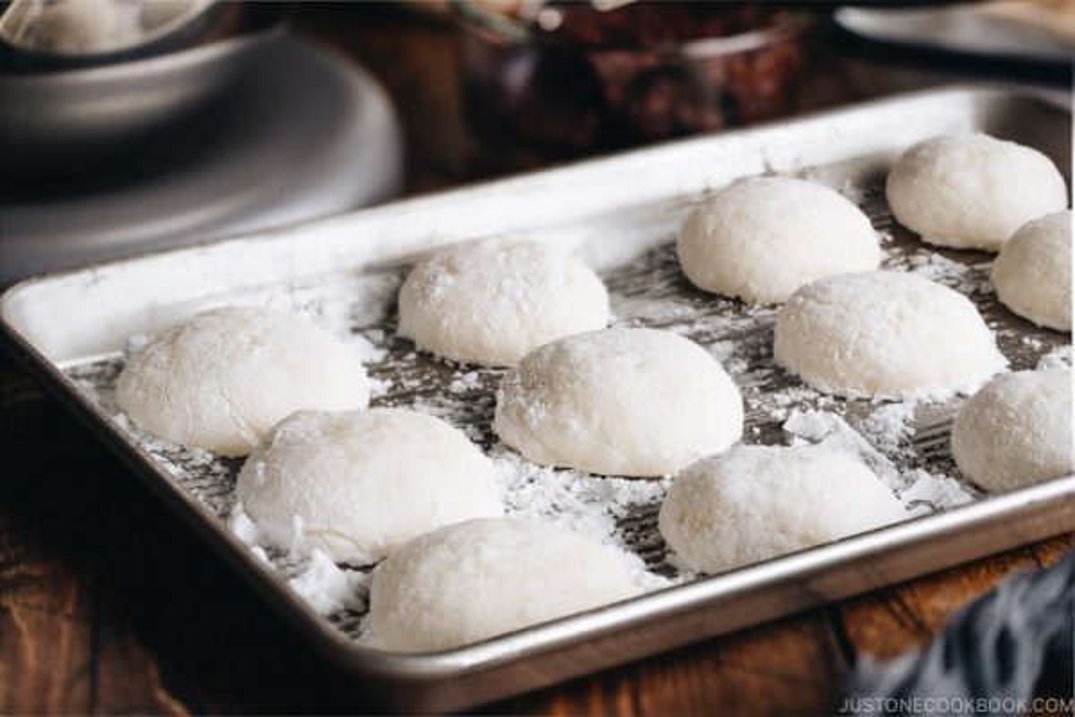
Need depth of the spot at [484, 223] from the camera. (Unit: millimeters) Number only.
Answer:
592
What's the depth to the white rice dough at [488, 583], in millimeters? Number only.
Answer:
440
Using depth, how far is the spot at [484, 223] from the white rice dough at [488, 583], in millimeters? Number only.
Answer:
169
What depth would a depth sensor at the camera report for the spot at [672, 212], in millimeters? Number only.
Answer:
607
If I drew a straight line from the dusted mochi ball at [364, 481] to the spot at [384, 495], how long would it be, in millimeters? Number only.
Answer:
5
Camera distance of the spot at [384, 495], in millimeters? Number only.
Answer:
475
